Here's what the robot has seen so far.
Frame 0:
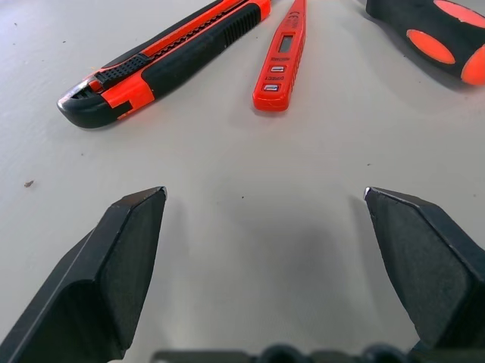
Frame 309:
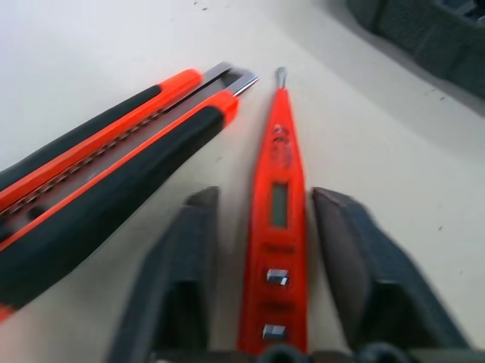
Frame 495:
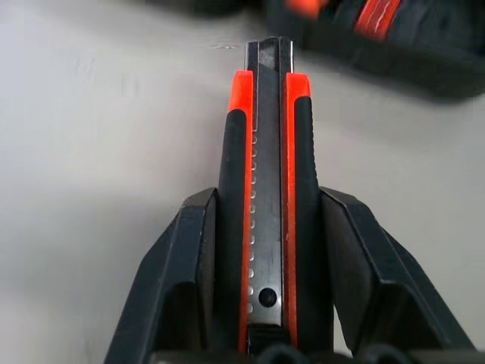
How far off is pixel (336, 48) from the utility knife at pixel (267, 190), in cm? 10.5
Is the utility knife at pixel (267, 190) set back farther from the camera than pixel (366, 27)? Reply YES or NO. NO
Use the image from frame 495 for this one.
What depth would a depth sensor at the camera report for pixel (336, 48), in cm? 15.7
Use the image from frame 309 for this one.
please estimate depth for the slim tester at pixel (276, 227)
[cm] 9.0
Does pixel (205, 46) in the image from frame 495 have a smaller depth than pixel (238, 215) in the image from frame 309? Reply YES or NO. NO
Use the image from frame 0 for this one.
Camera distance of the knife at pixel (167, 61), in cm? 15.4
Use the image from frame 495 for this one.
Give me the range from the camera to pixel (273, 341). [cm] 7.5
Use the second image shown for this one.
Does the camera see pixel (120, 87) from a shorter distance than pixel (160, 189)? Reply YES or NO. NO
